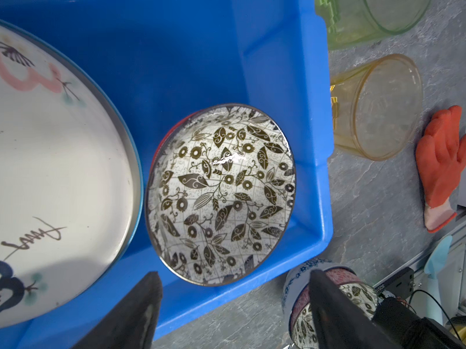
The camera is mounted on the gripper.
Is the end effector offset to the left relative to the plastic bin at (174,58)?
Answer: No.
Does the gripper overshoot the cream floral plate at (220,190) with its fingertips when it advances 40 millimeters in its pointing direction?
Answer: No.
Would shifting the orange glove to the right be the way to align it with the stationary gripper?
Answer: No.
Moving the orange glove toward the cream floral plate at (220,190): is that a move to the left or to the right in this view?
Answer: Left.
